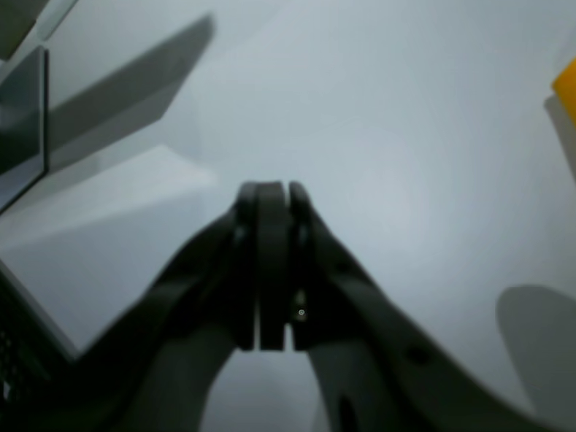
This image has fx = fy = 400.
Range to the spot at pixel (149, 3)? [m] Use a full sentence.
Relative to the camera, the spot at pixel (149, 3) sits at a depth of 0.465 m.

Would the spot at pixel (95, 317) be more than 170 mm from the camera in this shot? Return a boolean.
true

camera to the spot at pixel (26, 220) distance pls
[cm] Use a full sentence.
The spot at pixel (26, 220) is at a depth of 53.7 cm.

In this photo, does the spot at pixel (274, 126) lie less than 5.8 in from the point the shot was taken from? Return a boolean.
false

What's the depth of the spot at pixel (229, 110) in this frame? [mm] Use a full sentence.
The z-distance from the camera to the spot at pixel (229, 110) is 360 mm.

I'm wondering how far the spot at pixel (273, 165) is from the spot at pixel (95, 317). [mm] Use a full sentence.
As the crow flies, the spot at pixel (95, 317) to the spot at pixel (273, 165) is 259 mm.

